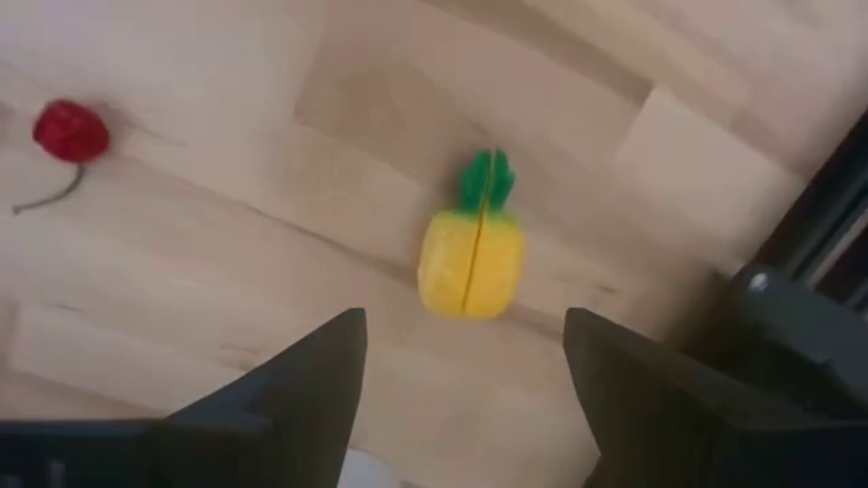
gap fingertips the small yellow pineapple toy at (475, 241) ... 90 millimetres
